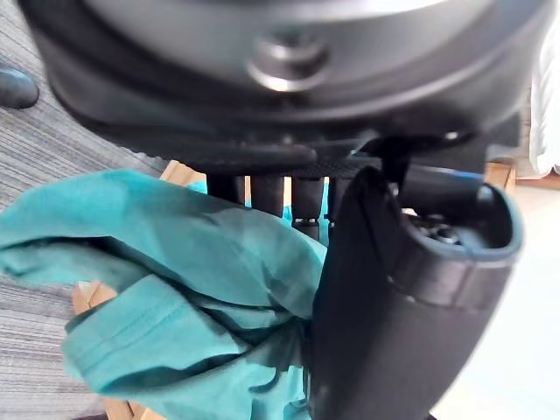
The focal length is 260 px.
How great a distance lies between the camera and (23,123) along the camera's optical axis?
1.532ft

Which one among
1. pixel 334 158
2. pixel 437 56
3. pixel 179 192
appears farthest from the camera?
pixel 179 192

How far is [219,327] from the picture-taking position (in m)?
0.092

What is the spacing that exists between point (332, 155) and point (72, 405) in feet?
3.084

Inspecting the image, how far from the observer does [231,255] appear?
0.088m

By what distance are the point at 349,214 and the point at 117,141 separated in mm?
57

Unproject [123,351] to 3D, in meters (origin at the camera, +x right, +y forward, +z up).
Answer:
(-0.052, 0.081, -0.039)

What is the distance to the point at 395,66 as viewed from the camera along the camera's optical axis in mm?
46

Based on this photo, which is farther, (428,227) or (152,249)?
(152,249)

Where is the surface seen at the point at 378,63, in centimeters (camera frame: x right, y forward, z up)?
(1.5, 4.6, 2.9)

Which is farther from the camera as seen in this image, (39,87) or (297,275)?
(39,87)

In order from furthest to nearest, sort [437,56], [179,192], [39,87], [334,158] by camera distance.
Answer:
1. [39,87]
2. [179,192]
3. [334,158]
4. [437,56]

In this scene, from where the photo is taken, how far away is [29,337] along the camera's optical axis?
54.4 centimetres

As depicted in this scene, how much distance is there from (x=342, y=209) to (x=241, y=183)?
2.10 inches

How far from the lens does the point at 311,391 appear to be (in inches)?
3.21

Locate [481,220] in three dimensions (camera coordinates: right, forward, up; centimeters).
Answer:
(4.3, 5.9, 0.1)

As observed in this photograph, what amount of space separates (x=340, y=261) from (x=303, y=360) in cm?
4.9

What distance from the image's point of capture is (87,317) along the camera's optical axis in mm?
82

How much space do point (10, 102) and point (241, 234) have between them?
653 mm

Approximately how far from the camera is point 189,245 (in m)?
0.087

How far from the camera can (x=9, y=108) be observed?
0.462m

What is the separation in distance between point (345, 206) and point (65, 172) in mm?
654

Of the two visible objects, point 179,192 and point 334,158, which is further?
point 179,192
